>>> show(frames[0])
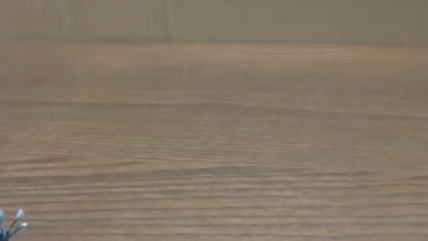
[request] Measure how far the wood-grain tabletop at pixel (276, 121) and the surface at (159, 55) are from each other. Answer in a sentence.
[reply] Measured in 3D, the distance from the wood-grain tabletop at pixel (276, 121) to the surface at (159, 55) is 21.2cm.
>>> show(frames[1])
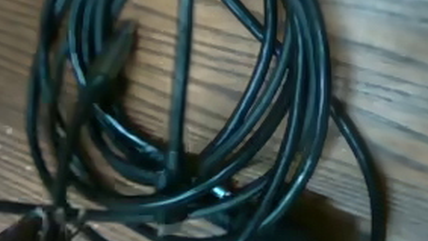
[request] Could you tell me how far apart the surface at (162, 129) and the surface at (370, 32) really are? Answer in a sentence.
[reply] The real-world distance between the surface at (162, 129) and the surface at (370, 32) is approximately 8.9cm.
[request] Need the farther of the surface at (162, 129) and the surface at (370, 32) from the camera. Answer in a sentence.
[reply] Comparing how far the surface at (162, 129) and the surface at (370, 32) are from the camera, the farther is the surface at (162, 129).
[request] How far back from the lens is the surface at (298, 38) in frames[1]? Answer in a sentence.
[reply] Along the camera's viewing axis, the surface at (298, 38) in frames[1] is 16.1cm out.
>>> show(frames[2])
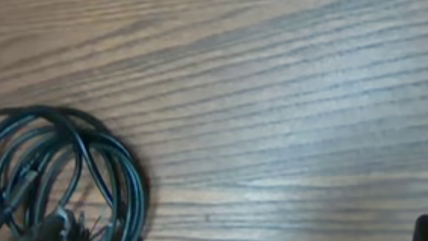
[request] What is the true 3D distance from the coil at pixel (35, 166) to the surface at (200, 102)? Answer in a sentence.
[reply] The 3D distance between the coil at pixel (35, 166) and the surface at (200, 102) comes to 12.6cm.
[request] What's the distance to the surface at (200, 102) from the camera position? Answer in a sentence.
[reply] Seen from the camera, the surface at (200, 102) lies at a depth of 34.2cm.
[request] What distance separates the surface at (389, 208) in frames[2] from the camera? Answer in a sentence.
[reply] The distance from the camera to the surface at (389, 208) in frames[2] comes out to 30.6cm.
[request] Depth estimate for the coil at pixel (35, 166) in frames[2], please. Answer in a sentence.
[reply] The coil at pixel (35, 166) in frames[2] sits 36.3cm from the camera.
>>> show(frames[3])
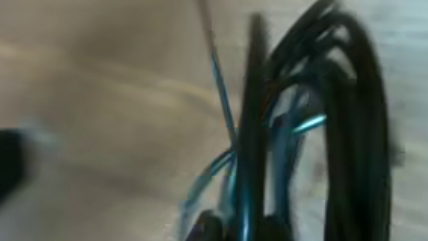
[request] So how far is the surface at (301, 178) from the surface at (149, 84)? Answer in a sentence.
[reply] Taking depth into account, the surface at (301, 178) and the surface at (149, 84) are 12.2cm apart.
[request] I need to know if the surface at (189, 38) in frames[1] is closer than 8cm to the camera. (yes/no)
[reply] No.
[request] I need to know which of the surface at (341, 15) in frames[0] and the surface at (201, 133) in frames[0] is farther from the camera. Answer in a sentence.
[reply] Of the surface at (341, 15) in frames[0] and the surface at (201, 133) in frames[0], the more distant from the viewpoint is the surface at (341, 15) in frames[0].
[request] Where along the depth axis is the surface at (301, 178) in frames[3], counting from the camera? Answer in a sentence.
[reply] In camera coordinates, the surface at (301, 178) in frames[3] has a depth of 30.5cm.
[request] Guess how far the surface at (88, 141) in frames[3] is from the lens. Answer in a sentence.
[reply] The estimated depth of the surface at (88, 141) in frames[3] from the camera is 36.2cm.
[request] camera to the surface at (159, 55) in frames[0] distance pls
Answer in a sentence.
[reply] The depth of the surface at (159, 55) in frames[0] is 61.9cm.
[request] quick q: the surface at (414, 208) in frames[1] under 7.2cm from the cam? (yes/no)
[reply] No.
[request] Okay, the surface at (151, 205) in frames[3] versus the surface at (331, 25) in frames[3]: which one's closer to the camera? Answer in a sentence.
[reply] Between the surface at (331, 25) in frames[3] and the surface at (151, 205) in frames[3], the nearer to the camera turns out to be the surface at (331, 25) in frames[3].
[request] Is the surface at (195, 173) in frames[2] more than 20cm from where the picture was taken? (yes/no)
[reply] Yes.
